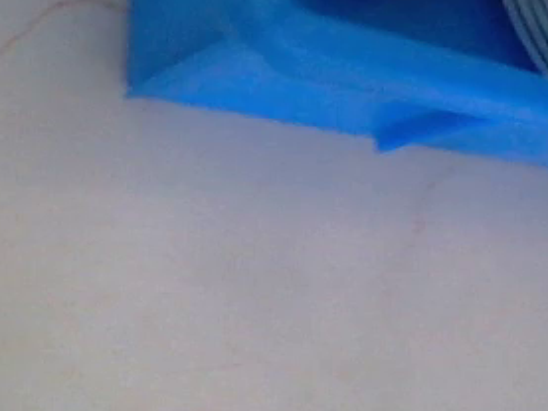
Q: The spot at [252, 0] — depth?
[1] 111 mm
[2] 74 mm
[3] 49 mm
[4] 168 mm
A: 4
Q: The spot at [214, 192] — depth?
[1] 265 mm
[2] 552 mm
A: 1
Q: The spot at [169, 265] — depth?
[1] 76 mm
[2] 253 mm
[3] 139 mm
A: 2
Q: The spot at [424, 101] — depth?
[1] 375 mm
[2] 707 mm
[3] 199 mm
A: 3
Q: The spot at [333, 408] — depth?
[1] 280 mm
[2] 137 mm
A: 1
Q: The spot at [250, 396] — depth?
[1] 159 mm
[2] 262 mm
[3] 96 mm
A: 2
